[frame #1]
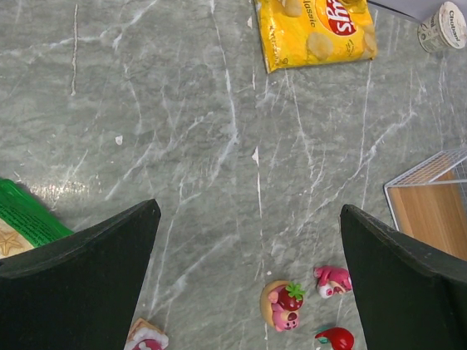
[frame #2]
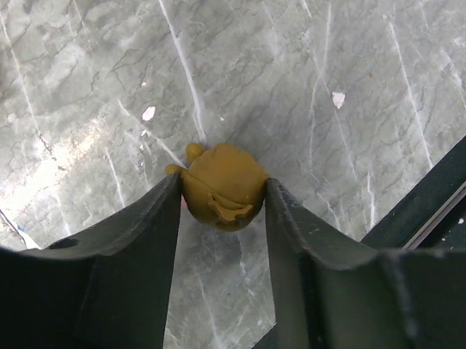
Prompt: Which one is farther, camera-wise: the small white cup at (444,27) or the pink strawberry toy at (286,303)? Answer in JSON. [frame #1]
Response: {"value": "small white cup"}

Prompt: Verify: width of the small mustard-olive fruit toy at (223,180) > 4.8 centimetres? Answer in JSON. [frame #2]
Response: {"value": false}

